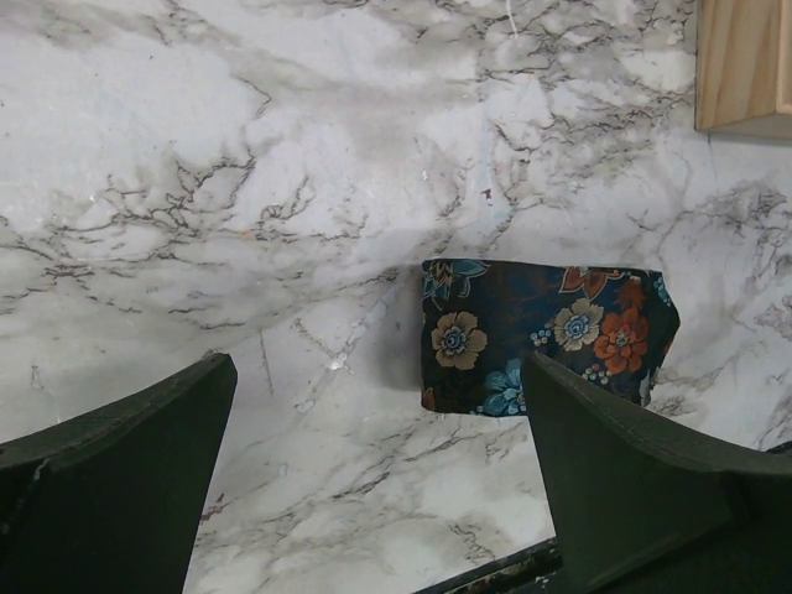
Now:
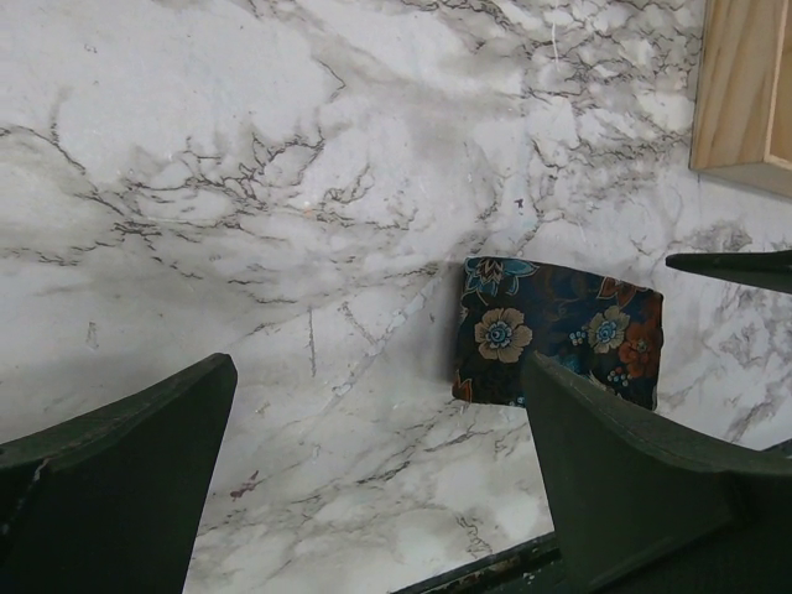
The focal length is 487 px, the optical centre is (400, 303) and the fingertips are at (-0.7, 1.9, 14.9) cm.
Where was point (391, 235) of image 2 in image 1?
[341, 245]
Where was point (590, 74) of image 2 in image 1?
[559, 44]
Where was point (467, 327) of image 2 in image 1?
[426, 334]
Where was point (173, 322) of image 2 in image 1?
[117, 357]
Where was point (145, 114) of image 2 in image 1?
[61, 158]
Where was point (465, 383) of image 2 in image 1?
[428, 392]
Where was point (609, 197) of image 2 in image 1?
[596, 174]
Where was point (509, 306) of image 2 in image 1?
[462, 309]
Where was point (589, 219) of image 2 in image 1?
[574, 200]
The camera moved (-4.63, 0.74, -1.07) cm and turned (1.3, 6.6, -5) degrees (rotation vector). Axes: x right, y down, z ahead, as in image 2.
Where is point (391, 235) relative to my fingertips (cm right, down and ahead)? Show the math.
Match in image 1: (341, 245)
Lens distortion: small
With the camera's turn undone = (341, 245) rotated by (-1.3, -6.6, 5) degrees = (288, 248)
Parallax in x = 288 - 391 = -103 px
Pixels from centre = 288 - 400 = -112 px
Depth = (focal length · move right - pixels from centre · move ahead) / parallax = (487 · (-4.63) - (-112) · (-1.07)) / (-103) = (-2254.81 - 119.84) / (-103) = -2374.65 / (-103) = 23.1 cm
Right of the camera = (x - centre x) · depth / focal length = (391 - 400) · 23.1 / 487 = -0.4 cm
Down from the camera = (y - centre y) · depth / focal length = (235 - 303) · 23.1 / 487 = -3.2 cm
Offset = (right, down, depth) - fingertips = (-0.4, -3.2, 23.1) - (-0.7, 1.9, 14.9) = (0.3, -5.1, 8.2) cm
Between the fingers? no
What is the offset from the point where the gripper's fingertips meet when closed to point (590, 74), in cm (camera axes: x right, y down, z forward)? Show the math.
Match in image 1: (559, 44)
Lens distortion: small
With the camera's turn undone = (559, 44) rotated by (-1.3, -6.6, 5) degrees = (518, 78)
Parallax in x = 518 - 590 = -72 px
Pixels from centre = 518 - 400 = 118 px
Depth = (focal length · move right - pixels from centre · move ahead) / parallax = (487 · (-4.63) - 118 · (-1.07)) / (-72) = (-2254.81 - (-126.26)) / (-72) = -2128.55 / (-72) = 29.6 cm
Right of the camera ≈ 11.8 cm
Down from the camera ≈ -14.0 cm
Offset = (right, down, depth) - fingertips = (11.8, -14.0, 29.6) - (-0.7, 1.9, 14.9) = (12.5, -15.9, 14.7) cm
Between the fingers? no
